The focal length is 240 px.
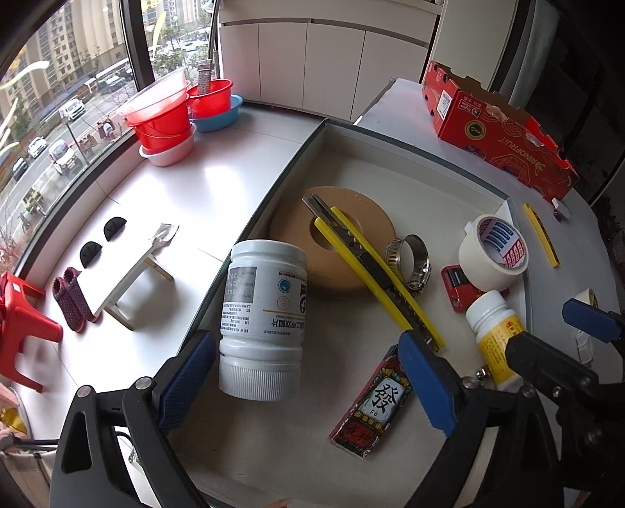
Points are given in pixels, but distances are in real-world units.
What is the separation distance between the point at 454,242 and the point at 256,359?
18.2 centimetres

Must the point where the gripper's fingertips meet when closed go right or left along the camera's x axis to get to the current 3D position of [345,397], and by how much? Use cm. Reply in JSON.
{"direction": "right", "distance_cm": 2.2}

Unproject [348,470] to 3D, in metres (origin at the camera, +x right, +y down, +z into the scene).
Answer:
(0.024, 0.115, 0.098)

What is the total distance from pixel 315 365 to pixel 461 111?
13.74 inches

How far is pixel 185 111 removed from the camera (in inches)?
34.06

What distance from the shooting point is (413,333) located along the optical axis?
0.323ft

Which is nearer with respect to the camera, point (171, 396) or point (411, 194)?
point (171, 396)

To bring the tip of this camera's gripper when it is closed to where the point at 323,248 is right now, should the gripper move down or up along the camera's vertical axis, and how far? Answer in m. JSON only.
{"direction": "up", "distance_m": 0.046}

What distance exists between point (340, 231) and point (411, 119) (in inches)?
11.83

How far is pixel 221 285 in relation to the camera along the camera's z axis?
11.7cm

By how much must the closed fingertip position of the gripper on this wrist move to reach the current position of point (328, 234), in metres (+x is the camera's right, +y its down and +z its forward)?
(0.012, -0.053, 0.001)

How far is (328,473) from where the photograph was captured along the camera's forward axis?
0.097 meters

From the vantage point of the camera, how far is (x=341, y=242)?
0.131 m

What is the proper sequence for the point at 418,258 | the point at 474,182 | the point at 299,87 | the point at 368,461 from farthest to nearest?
the point at 299,87
the point at 474,182
the point at 418,258
the point at 368,461

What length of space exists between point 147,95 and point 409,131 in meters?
1.020

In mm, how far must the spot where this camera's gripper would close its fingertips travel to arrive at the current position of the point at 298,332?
29

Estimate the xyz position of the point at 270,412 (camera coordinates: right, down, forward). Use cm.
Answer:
(-2.0, 7.9, 11.3)

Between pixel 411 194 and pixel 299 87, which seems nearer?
pixel 411 194

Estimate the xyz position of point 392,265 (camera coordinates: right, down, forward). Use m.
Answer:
(0.050, -0.001, 0.134)

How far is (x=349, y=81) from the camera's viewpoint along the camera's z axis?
909mm

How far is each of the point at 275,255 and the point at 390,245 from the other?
75 millimetres

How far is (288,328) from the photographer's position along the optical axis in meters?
0.098

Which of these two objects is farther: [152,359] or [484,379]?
[152,359]

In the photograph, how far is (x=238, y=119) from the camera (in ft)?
3.963

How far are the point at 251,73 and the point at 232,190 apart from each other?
83.2 cm

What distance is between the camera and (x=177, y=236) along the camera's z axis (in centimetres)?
80.9

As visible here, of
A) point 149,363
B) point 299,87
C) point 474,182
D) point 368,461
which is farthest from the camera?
point 299,87
